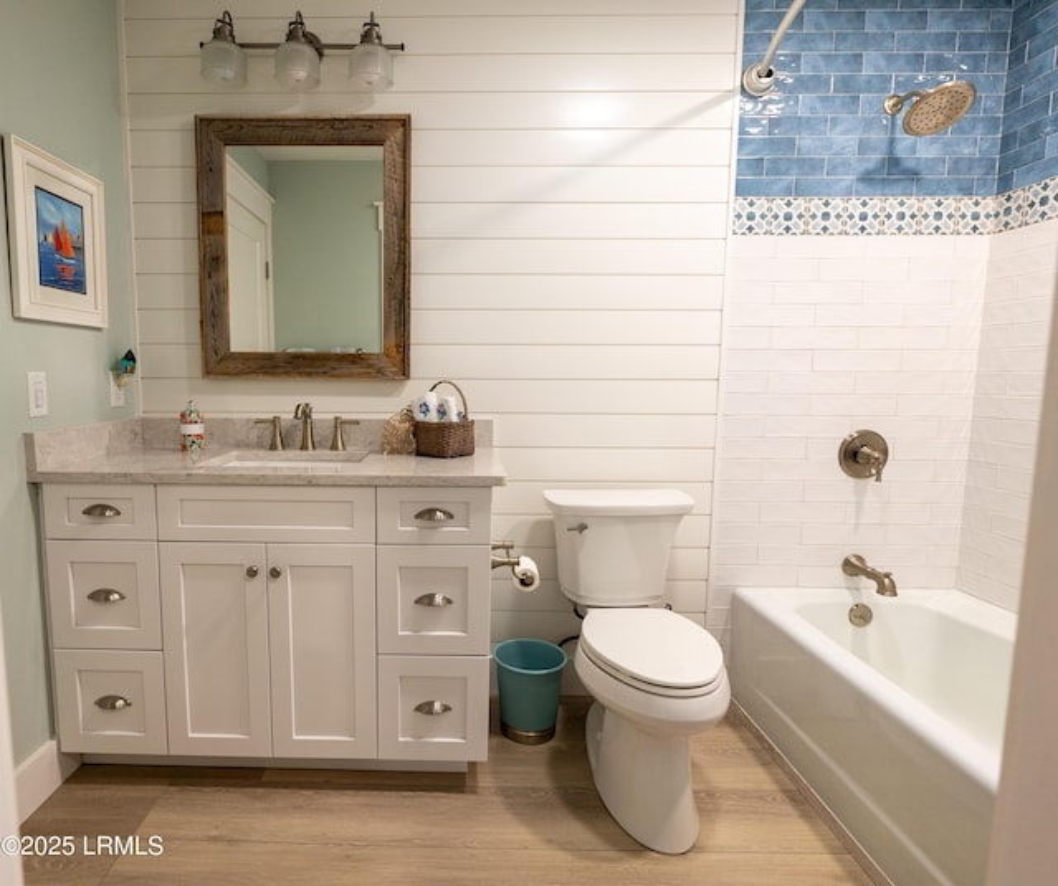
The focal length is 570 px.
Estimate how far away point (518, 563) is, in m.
1.74
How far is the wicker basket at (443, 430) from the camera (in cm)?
183.5
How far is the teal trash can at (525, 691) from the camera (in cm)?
188.6
